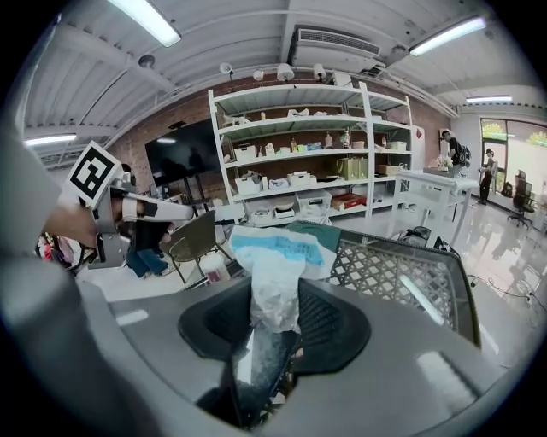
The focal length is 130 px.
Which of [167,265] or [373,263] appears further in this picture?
[167,265]

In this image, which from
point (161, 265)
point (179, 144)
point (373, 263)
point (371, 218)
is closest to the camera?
point (373, 263)

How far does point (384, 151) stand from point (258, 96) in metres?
1.868

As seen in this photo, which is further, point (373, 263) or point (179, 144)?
point (179, 144)

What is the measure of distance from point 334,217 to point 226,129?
6.437 ft

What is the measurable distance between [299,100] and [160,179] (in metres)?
2.396

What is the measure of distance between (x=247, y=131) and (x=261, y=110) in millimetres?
608

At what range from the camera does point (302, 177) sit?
155.8 centimetres

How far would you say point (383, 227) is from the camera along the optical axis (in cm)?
148.1

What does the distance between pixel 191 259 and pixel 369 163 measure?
229.0 cm

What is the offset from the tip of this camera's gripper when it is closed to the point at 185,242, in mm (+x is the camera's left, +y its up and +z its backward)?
(612, -138, -671)

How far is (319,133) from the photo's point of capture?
1.856m

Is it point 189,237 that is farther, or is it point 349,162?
point 349,162

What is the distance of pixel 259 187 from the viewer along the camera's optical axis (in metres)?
1.640

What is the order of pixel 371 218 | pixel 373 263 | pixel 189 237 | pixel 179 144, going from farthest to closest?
1. pixel 371 218
2. pixel 179 144
3. pixel 189 237
4. pixel 373 263

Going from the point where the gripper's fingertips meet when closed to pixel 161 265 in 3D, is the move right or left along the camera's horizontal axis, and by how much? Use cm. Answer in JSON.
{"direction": "left", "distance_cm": 138.4}

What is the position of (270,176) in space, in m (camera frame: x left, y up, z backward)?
(0.082, 0.655, -2.099)

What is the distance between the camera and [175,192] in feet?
6.768

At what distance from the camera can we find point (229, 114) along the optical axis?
1.639 meters

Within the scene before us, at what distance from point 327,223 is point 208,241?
4.253 feet

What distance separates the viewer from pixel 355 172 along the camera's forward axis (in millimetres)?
1534

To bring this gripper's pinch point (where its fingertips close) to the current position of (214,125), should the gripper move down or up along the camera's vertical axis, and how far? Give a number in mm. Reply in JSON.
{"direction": "up", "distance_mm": 1095}

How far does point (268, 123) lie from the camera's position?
1289 mm

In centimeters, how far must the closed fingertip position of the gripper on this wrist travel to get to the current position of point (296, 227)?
31.4

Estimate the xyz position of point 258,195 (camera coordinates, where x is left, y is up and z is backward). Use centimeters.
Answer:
(21.0, 25.4, -158.4)

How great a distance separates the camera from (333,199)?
194.7 centimetres

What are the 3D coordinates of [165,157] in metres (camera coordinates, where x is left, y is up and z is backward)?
(1.596, 0.841, -1.438)
